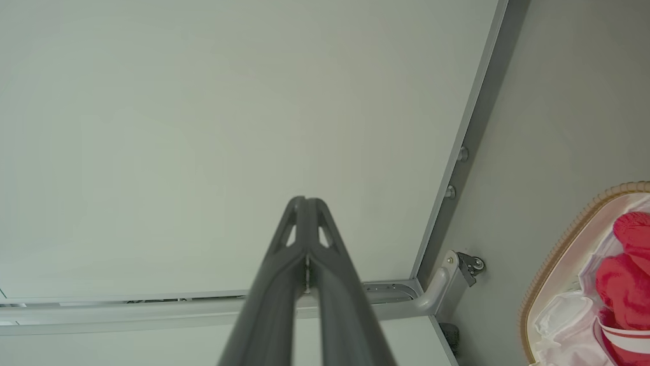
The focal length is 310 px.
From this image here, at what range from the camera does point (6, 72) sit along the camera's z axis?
471 millimetres

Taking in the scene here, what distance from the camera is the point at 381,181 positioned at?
30.25 inches

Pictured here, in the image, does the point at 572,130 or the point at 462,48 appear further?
the point at 462,48

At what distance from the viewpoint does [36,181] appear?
584 millimetres

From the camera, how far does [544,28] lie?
1.930 feet

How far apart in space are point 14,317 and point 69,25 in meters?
0.722

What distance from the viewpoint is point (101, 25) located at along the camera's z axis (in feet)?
1.560

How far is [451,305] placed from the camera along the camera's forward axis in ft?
2.946

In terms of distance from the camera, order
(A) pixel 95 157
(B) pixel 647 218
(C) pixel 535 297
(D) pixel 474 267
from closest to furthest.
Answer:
(B) pixel 647 218, (C) pixel 535 297, (A) pixel 95 157, (D) pixel 474 267

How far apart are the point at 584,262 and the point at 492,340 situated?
43.2 cm

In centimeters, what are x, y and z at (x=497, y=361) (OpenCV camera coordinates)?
(38.9, 40.5, 73.2)

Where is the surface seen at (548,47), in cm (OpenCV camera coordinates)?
(40.0, -24.4, 58.2)

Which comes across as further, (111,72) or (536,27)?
(536,27)

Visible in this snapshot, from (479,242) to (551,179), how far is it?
25.1cm

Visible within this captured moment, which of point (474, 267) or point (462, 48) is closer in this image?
point (462, 48)

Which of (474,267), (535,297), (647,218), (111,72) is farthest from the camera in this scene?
(474,267)

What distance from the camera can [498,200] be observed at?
72.1 centimetres

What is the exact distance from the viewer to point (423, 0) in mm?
568

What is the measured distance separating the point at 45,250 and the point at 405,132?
2.918ft

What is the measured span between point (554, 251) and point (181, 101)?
24.88 inches

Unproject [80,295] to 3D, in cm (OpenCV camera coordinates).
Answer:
(-65.4, 30.4, 77.0)

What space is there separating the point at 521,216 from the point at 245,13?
65.8 cm

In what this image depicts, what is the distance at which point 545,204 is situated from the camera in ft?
1.976
